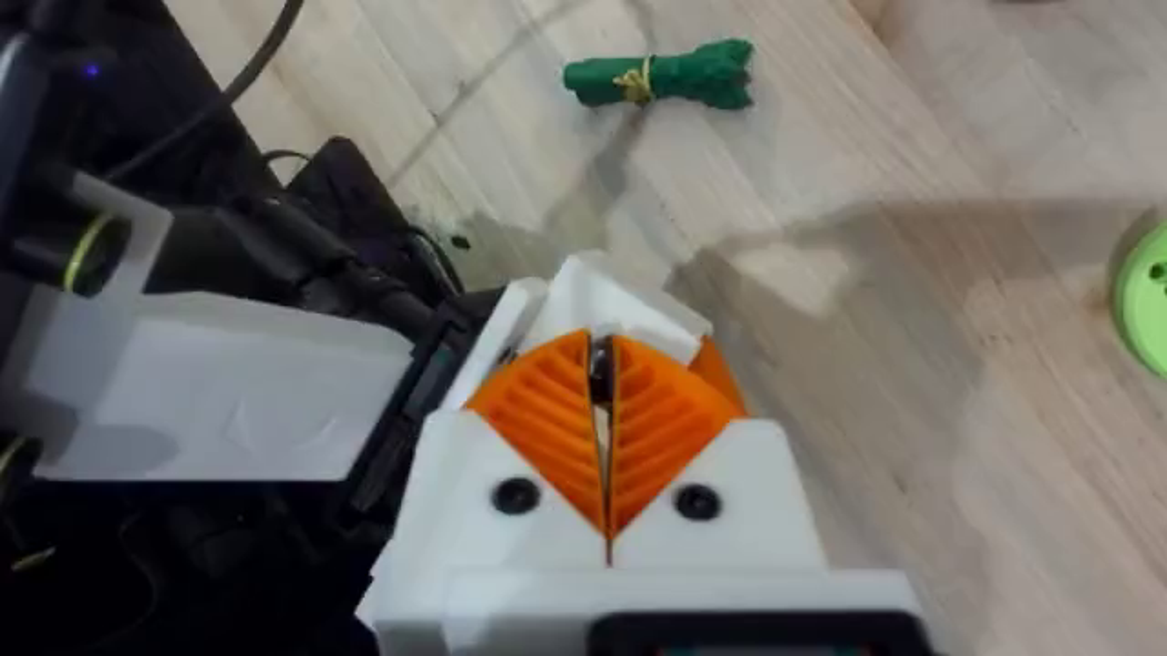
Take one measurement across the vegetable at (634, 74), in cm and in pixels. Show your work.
Real span ≈ 10.1 cm
Edges: (562, 74), (750, 74)
Span in pixels = 750 − 562 = 188 px
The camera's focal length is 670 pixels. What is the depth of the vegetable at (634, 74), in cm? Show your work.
Distance = focal length × real span / span in pixels = 670 × 10.1 / 188 = 36.0 cm
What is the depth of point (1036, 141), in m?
0.320
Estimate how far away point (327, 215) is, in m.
0.455
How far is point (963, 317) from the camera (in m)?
0.342
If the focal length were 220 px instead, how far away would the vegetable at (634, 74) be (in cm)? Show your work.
Distance = focal length × real span / span in pixels = 220 × 10.1 / 188 = 11.8 cm
